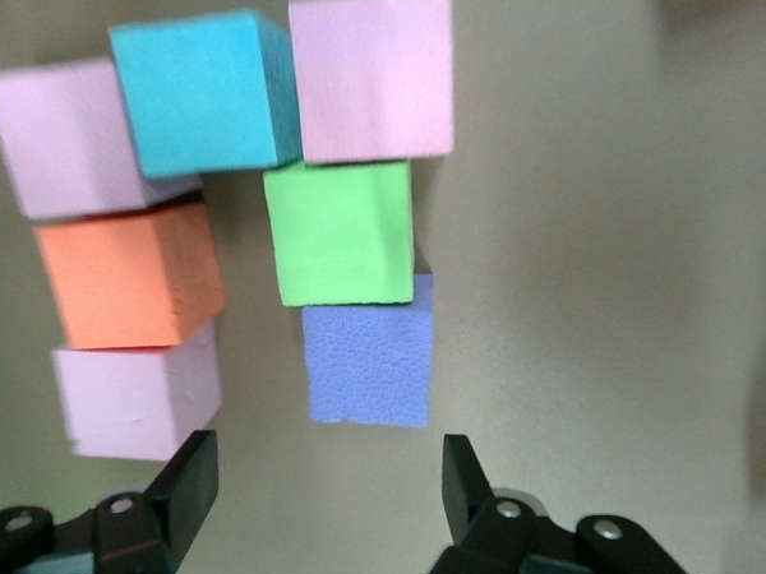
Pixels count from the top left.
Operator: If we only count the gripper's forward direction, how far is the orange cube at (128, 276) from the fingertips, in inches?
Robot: 2.5
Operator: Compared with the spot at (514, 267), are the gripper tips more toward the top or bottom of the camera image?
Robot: bottom
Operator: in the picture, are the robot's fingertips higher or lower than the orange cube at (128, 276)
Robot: lower
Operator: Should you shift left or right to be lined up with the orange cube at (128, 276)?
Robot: left
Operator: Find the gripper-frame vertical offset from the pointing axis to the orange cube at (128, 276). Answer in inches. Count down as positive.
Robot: -2.3
